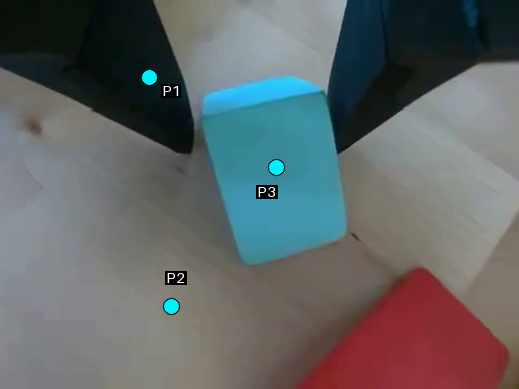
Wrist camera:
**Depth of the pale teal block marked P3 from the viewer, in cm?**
Around 8.6 cm

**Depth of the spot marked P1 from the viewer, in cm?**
Around 8.4 cm

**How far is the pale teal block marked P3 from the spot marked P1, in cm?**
Around 3.7 cm

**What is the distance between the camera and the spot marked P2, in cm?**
Around 9.4 cm

